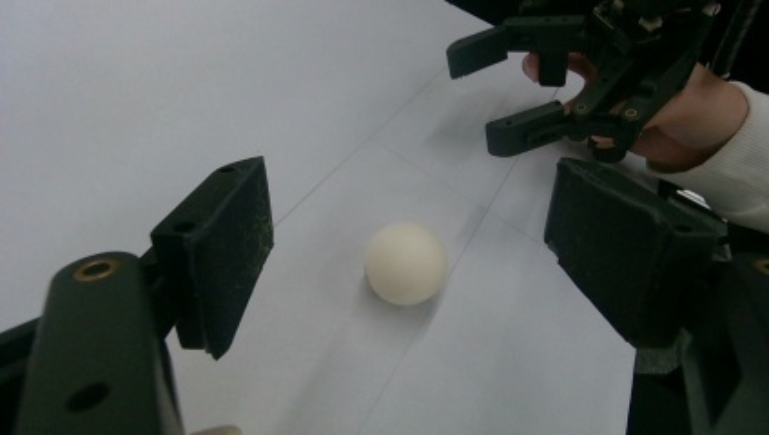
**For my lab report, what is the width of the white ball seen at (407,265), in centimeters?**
approx. 3.8 centimeters

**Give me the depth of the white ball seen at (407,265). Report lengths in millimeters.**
approx. 174 millimeters

